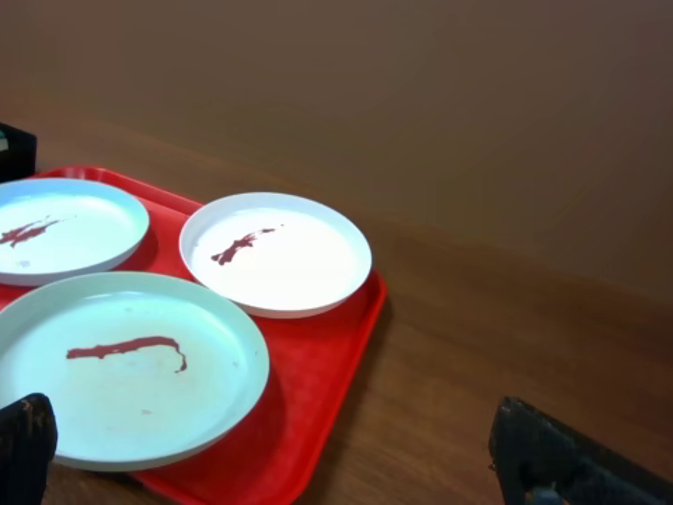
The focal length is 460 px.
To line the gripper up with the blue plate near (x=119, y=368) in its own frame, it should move 0.105 meters left and 0.128 meters down.
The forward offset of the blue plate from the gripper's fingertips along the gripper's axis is 0.174 meters.
